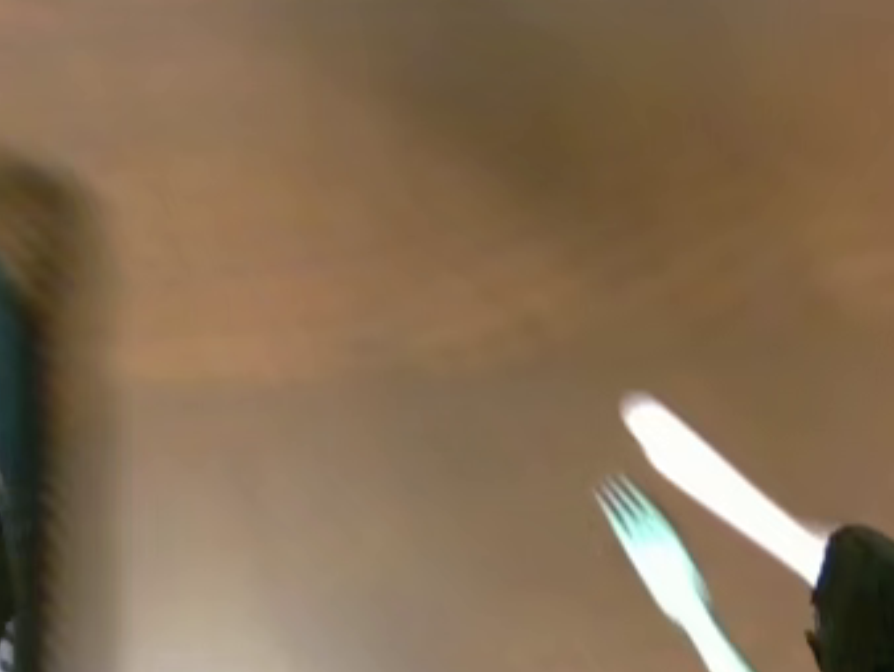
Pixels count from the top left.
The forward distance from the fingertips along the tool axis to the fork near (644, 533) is 260 mm.
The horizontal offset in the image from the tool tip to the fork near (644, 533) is 116 mm to the right.
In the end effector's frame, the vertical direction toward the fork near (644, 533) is down.
